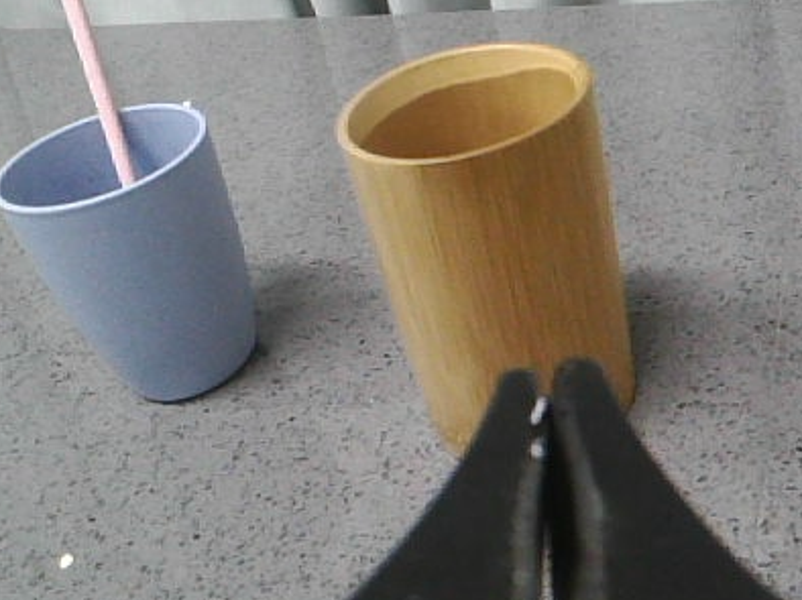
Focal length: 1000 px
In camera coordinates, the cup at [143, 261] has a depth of 36.5 centimeters.
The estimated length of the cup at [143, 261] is 11.9 centimeters.
